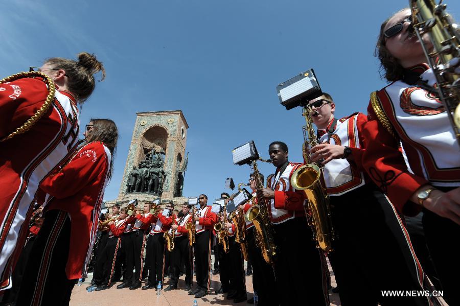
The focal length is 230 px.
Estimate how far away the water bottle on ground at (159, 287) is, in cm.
595.7
